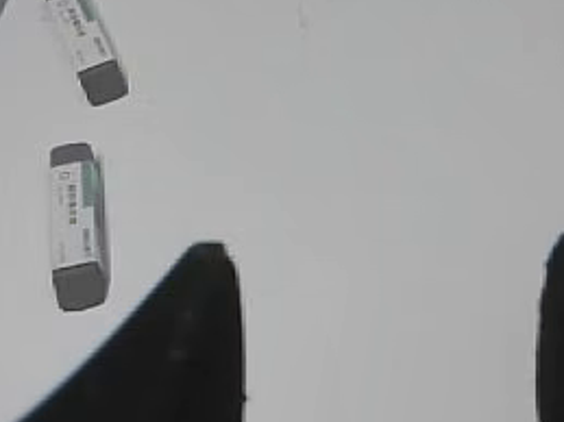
From this vantage point, how far off is the point at (218,29)?
16.9 inches
How much distance lies between the point at (440,53) and the point at (484,79), point to point?
0.8 inches
camera to the point at (484,79) distance pls
15.8 inches
